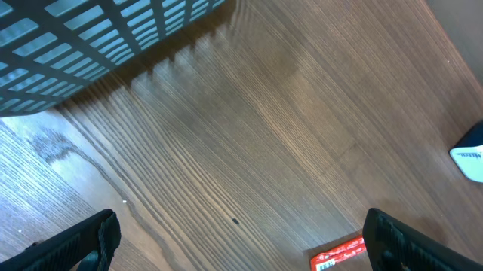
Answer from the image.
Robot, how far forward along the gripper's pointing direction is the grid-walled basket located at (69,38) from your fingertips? Roughly 12.2 cm.
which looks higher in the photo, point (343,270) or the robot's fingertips The robot's fingertips.
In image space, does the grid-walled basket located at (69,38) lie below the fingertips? No.
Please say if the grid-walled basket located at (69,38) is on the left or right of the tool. Left.
